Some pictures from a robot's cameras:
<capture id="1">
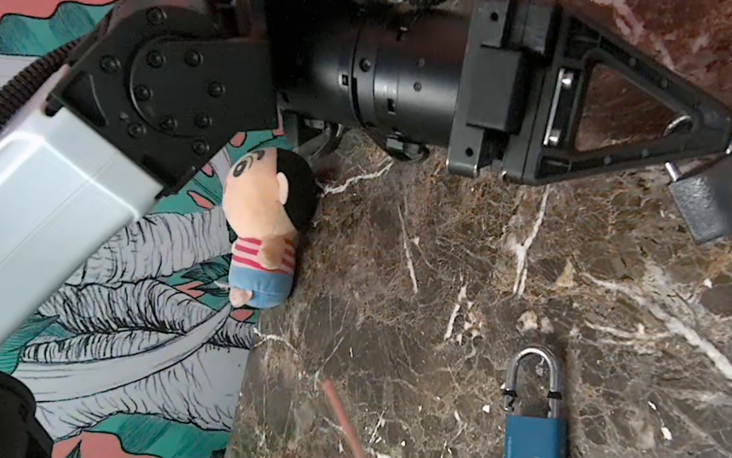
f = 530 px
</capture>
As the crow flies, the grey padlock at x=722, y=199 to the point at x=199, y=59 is 22.0 cm.
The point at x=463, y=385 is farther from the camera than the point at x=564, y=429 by 8.4 cm.
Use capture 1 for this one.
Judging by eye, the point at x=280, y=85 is 25.7 cm from the camera.
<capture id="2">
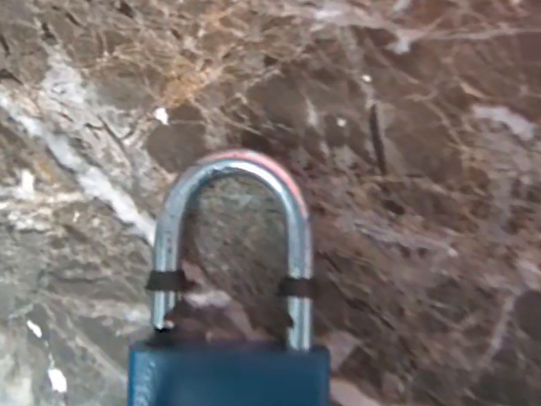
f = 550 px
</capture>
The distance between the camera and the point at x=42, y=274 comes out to 13.4 cm.
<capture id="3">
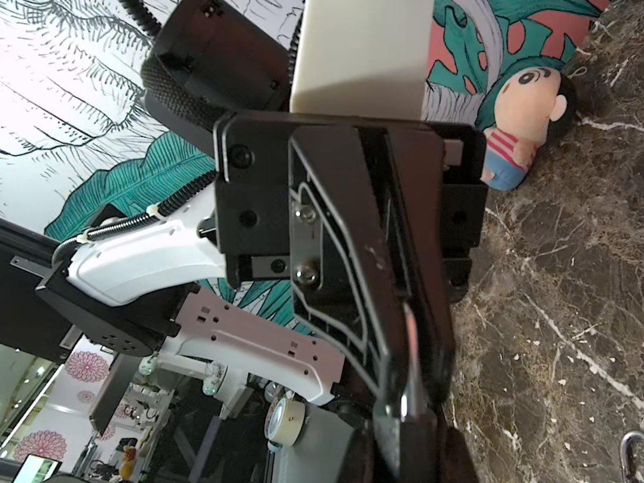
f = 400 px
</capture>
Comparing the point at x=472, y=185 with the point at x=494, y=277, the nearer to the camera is the point at x=472, y=185.
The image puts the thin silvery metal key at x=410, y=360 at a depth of 8.0 cm.
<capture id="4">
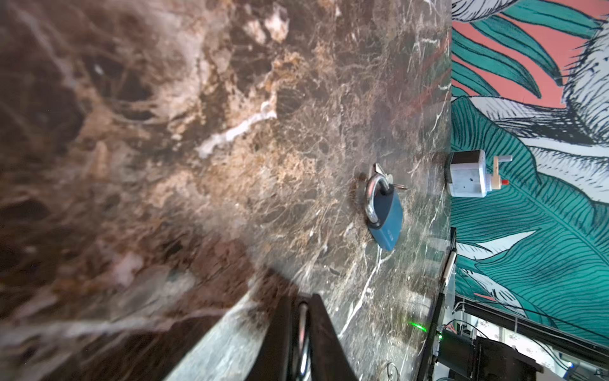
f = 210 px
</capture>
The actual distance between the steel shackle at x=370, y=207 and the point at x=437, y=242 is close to 38.0 cm.
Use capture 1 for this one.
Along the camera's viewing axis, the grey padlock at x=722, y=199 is 21.1 cm out.
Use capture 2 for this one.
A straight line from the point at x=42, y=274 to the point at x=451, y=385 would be 10.2 cm long.
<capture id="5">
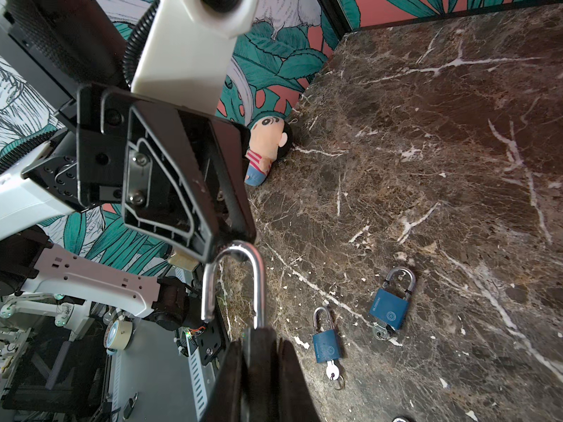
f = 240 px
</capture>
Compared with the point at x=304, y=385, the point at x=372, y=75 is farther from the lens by 47.7 cm.
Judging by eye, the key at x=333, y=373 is 32.3 cm from the camera.
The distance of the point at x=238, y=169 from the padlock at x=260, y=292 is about 5.8 cm.
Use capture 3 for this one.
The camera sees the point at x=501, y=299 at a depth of 50.1 cm.
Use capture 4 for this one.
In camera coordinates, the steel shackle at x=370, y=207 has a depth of 16.9 cm.
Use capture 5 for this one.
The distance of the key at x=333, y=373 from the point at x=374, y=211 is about 23.1 cm.
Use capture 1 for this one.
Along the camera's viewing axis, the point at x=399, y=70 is 22.9 cm out.
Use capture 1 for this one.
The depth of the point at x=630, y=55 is 20.4 cm.
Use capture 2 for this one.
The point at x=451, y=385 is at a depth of 13.4 cm.
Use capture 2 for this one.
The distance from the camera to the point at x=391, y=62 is 13.9 cm.
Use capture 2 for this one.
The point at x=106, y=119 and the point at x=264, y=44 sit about 4.4 cm from each other.
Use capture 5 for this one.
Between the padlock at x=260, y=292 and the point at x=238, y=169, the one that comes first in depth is the padlock at x=260, y=292.
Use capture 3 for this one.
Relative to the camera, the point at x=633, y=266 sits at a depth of 34.5 cm.
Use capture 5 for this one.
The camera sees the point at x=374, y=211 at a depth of 40.0 cm.
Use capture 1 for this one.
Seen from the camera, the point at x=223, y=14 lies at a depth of 23.9 cm.
